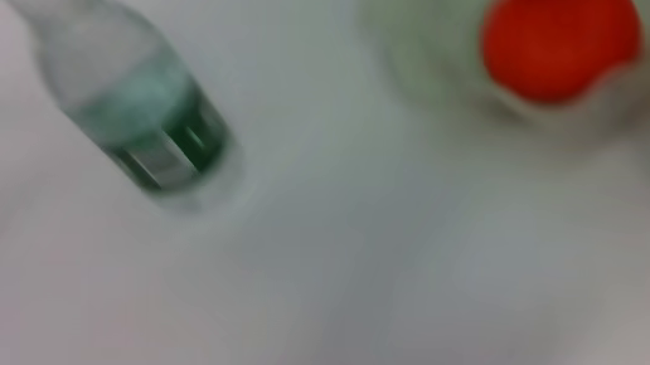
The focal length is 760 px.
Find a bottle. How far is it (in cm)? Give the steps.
Position in the image: (114, 73)
Edges: (60, 108), (149, 24)
Size in pixels = sqrt((149 - 60)^2 + (108 - 24)^2) = 122 px
Actual size ≈ 5.7 cm
Depth = focal length * actual size / size in pixels = 760 * 5.7 / 122 = 35.5 cm
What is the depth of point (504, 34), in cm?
41.4
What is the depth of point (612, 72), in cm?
39.6
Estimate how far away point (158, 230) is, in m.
0.45
